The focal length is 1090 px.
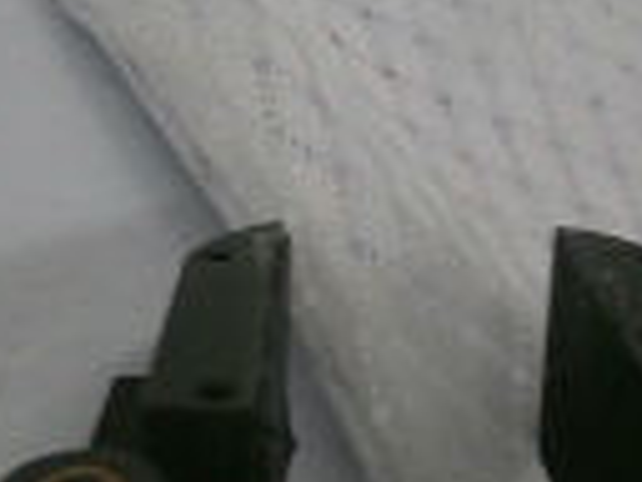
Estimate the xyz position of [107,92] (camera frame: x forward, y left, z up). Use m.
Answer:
(0.122, 0.024, 0.016)

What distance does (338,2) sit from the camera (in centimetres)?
12.6

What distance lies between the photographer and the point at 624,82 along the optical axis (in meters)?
0.144

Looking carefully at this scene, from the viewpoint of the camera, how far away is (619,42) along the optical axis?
146mm

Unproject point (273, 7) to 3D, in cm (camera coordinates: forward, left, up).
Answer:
(12.1, 0.5, 2.5)

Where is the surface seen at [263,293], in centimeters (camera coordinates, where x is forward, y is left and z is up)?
(8.8, 0.5, -0.4)

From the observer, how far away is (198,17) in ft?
0.382

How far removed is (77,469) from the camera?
68 mm

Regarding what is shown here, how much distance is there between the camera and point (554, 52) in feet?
0.457

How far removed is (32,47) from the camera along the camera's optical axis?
12.0cm

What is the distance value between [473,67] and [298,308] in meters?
0.042

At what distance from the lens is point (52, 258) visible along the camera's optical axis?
11.3 cm

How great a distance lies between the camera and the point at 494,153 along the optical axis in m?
0.128

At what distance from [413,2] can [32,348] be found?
2.36 inches
